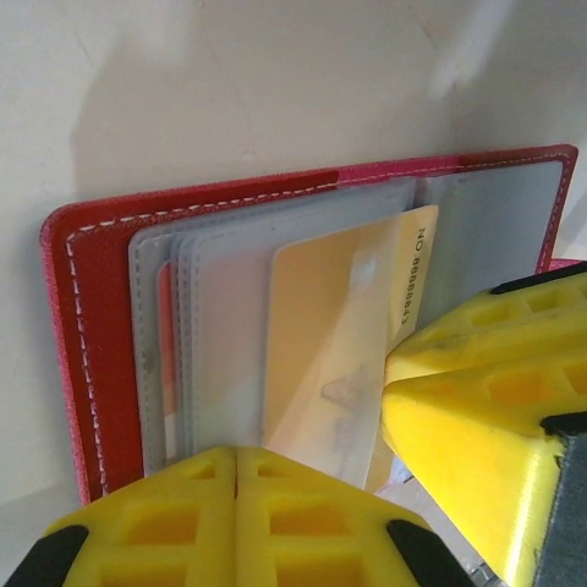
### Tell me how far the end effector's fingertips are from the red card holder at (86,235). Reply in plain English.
Straight-line range from the fingertips to the red card holder at (86,235): 5.5 cm.

